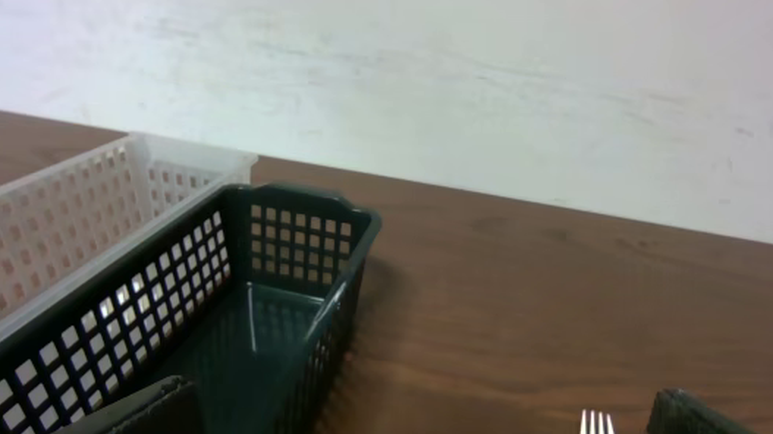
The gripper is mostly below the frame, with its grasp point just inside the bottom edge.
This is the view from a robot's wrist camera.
Aligning the TCP with the white basket at (38, 227) requires a shift to the left.
Aligning the TCP with the black basket at (222, 307) requires a shift to the left.
For the fingertips to be even with the white basket at (38, 227), the arm must advance 24.1 cm.
The approach depth from the fingertips to the black basket at (222, 307) is about 23.6 cm.
